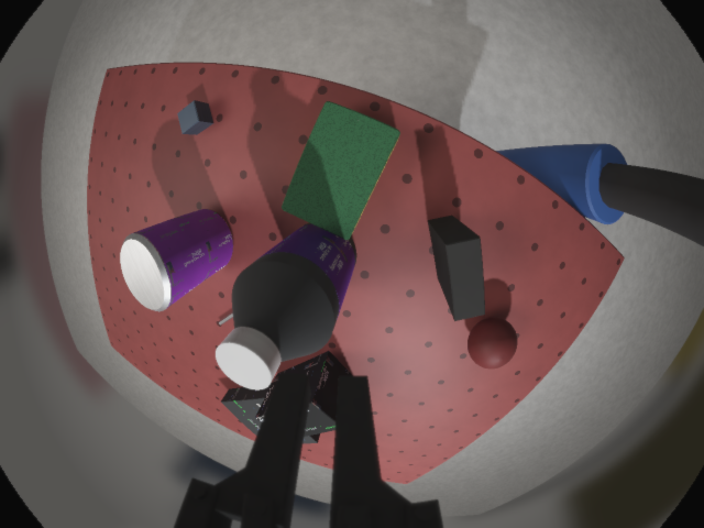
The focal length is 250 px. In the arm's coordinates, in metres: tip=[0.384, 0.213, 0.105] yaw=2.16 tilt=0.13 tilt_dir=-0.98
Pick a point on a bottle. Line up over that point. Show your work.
Bottle: at (286, 305)
Where the gripper would land: (366, 241)
Gap right in the image ≈ -0.030 m
Gap up in the image ≈ 0.004 m
Image right, in the arm's axes = (cos(yaw), sin(yaw)) = (cos(2.16), sin(2.16)) = (-0.556, 0.831)
Image up, in the arm's axes = (-sin(yaw), cos(yaw)) = (-0.831, -0.556)
Move = gap right × image right + gap up × image up = -0.030 × (-0.556, 0.831) + 0.004 × (-0.831, -0.556) = (0.013, -0.027) m
Target = tip + move = (0.384, 0.213) + (0.013, -0.027) = (0.397, 0.186) m
Length of the move = √(0.013² + (-0.027)²) = 0.030 m
Lined up already (within 0.02 m)? 0.030 ≥ 0.02, so no
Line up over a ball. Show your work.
Ball: at (492, 342)
Where the gripper would land: (366, 241)
Gap right in the image ≈ 0.129 m
Gap up in the image ≈ -0.079 m
Image right, in the arm's axes = (cos(yaw), sin(yaw)) = (cos(2.16), sin(2.16)) = (-0.556, 0.831)
Image up, in the arm's axes = (-sin(yaw), cos(yaw)) = (-0.831, -0.556)
Move = gap right × image right + gap up × image up = 0.129 × (-0.556, 0.831) + (-0.079) × (-0.831, -0.556) = (-0.006, 0.151) m
Target = tip + move = (0.384, 0.213) + (-0.006, 0.151) = (0.378, 0.364) m
Length of the move = √((-0.006)² + 0.151²) = 0.151 m
Lined up already (within 0.02 m)? 0.151 ≥ 0.02, so no
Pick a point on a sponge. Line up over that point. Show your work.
Sponge: at (339, 168)
Where the gripper would land: (366, 241)
Gap right in the image ≈ -0.019 m
Gap up in the image ≈ 0.069 m
Image right, in the arm's axes = (cos(yaw), sin(yaw)) = (cos(2.16), sin(2.16)) = (-0.556, 0.831)
Image up, in the arm's axes = (-sin(yaw), cos(yaw)) = (-0.831, -0.556)
Move = gap right × image right + gap up × image up = -0.019 × (-0.556, 0.831) + 0.069 × (-0.831, -0.556) = (-0.047, -0.054) m
Target = tip + move = (0.384, 0.213) + (-0.047, -0.054) = (0.337, 0.159) m
Length of the move = √((-0.047)² + (-0.054)²) = 0.072 m
Lined up already (within 0.02 m)? 0.072 ≥ 0.02, so no
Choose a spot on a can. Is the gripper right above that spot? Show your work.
Can: at (175, 256)
Where the gripper would land: (366, 241)
Gap right in the image ≈ -0.147 m
Gap up in the image ≈ 0.012 m, ignoring height (the point only appears below the landing spot because of the viewpoint)
Image right, in the arm's axes = (cos(yaw), sin(yaw)) = (cos(2.16), sin(2.16)) = (-0.556, 0.831)
Image up, in the arm's axes = (-sin(yaw), cos(yaw)) = (-0.831, -0.556)
Move = gap right × image right + gap up × image up = -0.147 × (-0.556, 0.831) + 0.012 × (-0.831, -0.556) = (0.072, -0.129) m
Target = tip + move = (0.384, 0.213) + (0.072, -0.129) = (0.456, 0.084) m
Length of the move = √(0.072² + (-0.129)²) = 0.148 m
Lined up (within 0.02 m)? 0.148 ≥ 0.02, so no
